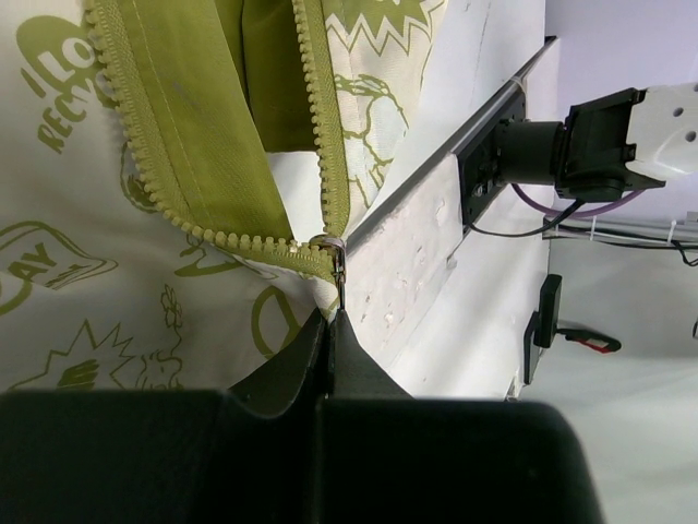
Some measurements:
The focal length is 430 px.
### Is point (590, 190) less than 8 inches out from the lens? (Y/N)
N

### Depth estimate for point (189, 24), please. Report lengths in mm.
131 millimetres or so.

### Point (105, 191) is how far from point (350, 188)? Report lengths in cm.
~7.9 centimetres

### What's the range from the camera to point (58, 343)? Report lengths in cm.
I'd estimate 13.6 centimetres.

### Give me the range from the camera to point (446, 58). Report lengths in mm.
Around 343 millimetres.

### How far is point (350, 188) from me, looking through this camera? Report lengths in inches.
5.5 inches from the camera.

